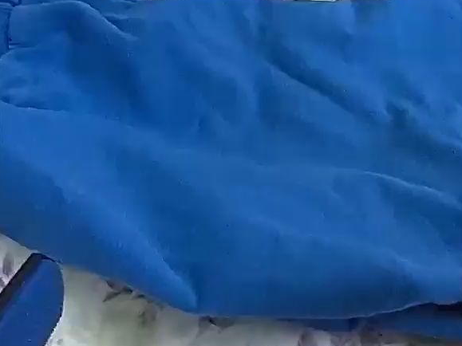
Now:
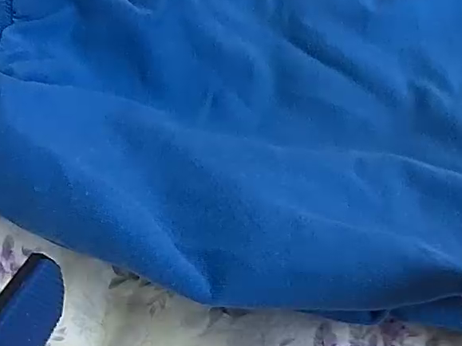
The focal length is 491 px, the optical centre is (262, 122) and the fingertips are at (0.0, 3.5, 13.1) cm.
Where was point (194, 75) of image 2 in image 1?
[181, 99]
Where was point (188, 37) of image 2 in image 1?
[176, 62]
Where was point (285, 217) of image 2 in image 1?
[266, 231]
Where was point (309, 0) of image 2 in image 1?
[291, 25]
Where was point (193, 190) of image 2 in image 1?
[179, 208]
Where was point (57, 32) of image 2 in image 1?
[51, 58]
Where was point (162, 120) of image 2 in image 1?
[151, 142]
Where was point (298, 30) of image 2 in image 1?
[281, 54]
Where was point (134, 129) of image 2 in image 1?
[125, 151]
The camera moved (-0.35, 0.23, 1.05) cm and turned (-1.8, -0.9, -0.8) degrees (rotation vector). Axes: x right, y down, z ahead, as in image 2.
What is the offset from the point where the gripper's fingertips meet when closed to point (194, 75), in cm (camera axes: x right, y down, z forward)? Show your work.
Same point in image 1: (181, 99)
Lens distortion: small
Corrected for the turn = (181, 99) rotated by (1.8, 0.9, 0.8) degrees = (189, 83)
Disparity in y = 83 - 75 = 8 px, too small to triangulate
Estimated depth ≈ 19.7 cm
Right of the camera = (x - centre x) × depth / focal length = (194 - 262) × 19.7 / 491 = -2.7 cm
Down from the camera = (y - centre y) × depth / focal length = (75 - 122) × 19.7 / 491 = -1.9 cm
Offset = (right, down, depth) - fingertips = (-2.7, -1.9, 19.7) - (0.0, 3.5, 13.1) = (-2.7, -5.4, 6.6) cm
If I closed now, would that point be between the fingertips? no
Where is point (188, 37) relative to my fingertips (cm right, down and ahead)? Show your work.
Same point in image 1: (176, 62)
Lens distortion: small
Corrected for the turn = (176, 62) rotated by (1.8, 0.9, 0.8) degrees = (185, 45)
Disparity in y = 45 - 37 = 8 px, too small to triangulate
Estimated depth ≈ 19.8 cm
Right of the camera = (x - centre x) × depth / focal length = (188 - 262) × 19.8 / 491 = -3.0 cm
Down from the camera = (y - centre y) × depth / focal length = (37 - 122) × 19.8 / 491 = -3.4 cm
Offset = (right, down, depth) - fingertips = (-3.0, -3.4, 19.8) - (0.0, 3.5, 13.1) = (-3.0, -6.9, 6.7) cm
If I closed now, would that point be between the fingertips? no
